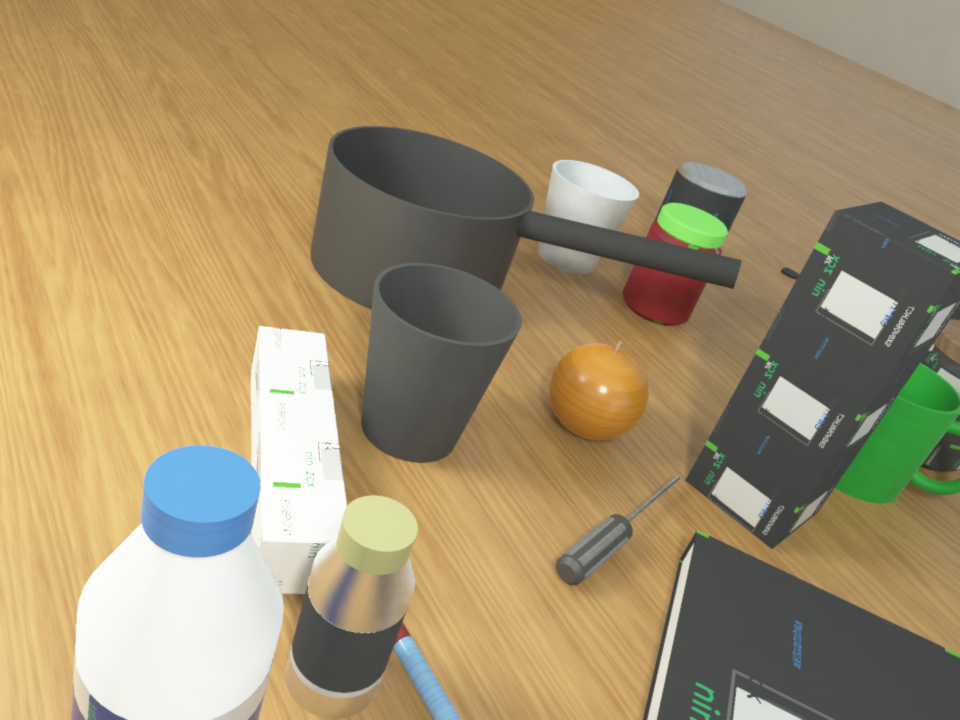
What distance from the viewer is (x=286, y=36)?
1225 mm

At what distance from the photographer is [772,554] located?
544mm

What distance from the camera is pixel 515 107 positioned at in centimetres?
126.4

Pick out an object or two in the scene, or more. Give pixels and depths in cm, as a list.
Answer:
- pot [462,186]: 76.0 cm

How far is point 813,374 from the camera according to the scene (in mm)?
504

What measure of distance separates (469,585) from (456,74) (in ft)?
3.440

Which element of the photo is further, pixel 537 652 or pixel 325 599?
pixel 537 652

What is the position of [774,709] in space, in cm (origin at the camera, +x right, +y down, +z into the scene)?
(14.1, 16.8, 40.2)

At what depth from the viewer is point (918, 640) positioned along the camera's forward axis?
474 millimetres

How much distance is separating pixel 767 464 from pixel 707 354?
234 mm

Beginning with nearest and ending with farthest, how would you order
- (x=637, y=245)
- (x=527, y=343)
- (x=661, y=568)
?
(x=661, y=568), (x=637, y=245), (x=527, y=343)

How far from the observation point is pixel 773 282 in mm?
962

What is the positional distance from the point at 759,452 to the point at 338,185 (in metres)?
0.355

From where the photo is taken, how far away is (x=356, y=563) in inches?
12.64

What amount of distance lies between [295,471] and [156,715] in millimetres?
197

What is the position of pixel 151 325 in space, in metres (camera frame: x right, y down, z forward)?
(-0.218, -0.023, 0.556)

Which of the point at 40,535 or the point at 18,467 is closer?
the point at 40,535

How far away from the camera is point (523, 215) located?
2.142 ft
